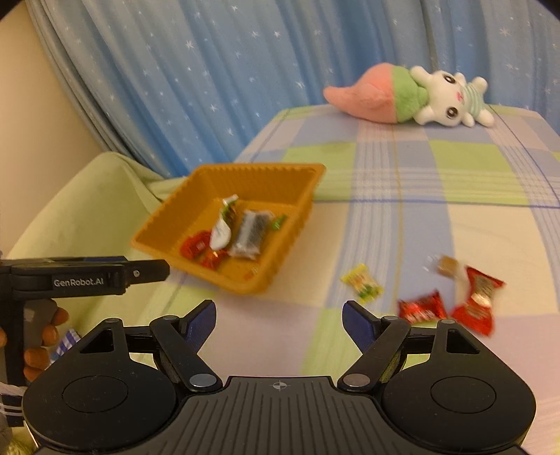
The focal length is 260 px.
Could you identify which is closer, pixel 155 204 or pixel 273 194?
pixel 273 194

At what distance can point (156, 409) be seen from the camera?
4.4cm

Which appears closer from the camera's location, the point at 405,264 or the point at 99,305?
the point at 405,264

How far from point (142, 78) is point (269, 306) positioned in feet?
3.470

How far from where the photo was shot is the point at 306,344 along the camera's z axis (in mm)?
259

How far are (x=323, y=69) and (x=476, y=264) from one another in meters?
0.672

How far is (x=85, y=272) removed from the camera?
13.0 centimetres

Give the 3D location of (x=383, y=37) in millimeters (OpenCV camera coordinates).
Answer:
(297, -583, 529)

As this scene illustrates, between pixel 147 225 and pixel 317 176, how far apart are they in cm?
28.9

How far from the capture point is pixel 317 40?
56.7cm

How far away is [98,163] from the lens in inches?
38.73

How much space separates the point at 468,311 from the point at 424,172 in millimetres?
252

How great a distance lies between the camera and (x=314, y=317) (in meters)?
0.278

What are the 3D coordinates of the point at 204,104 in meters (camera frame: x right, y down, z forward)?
(-0.272, -0.501, 0.833)

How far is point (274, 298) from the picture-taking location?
0.312 m

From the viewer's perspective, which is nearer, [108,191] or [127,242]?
[108,191]

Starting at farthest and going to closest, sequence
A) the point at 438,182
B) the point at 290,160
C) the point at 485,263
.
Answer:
the point at 290,160 > the point at 438,182 > the point at 485,263

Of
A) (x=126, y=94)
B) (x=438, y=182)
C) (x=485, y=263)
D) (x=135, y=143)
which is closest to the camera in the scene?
(x=485, y=263)

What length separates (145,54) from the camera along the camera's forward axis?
735 millimetres

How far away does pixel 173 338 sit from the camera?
76 millimetres

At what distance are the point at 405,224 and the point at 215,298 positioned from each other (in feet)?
0.891

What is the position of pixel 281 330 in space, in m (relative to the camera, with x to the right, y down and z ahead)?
(0.003, 0.098, 0.280)

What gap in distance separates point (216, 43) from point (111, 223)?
2.883 ft
